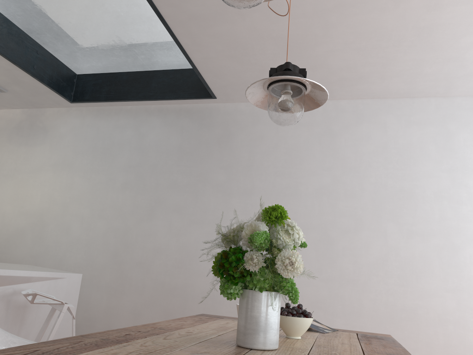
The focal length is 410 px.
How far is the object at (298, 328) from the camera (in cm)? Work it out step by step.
Endpoints: (280, 321), (312, 321)
Real size ~ 12.3 cm
Size in the image = 312 - 280 = 32 px
Depth = focal length * real size / size in the image = 410 * 12.3 / 32 = 157.6 cm
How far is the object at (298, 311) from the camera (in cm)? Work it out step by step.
Endpoints: (280, 310), (311, 313)
Real size ~ 11.9 cm
Size in the image = sqrt((311 - 280)**2 + (313 - 310)**2) = 31 px
Depth = focal length * real size / size in the image = 410 * 11.9 / 31 = 157.4 cm
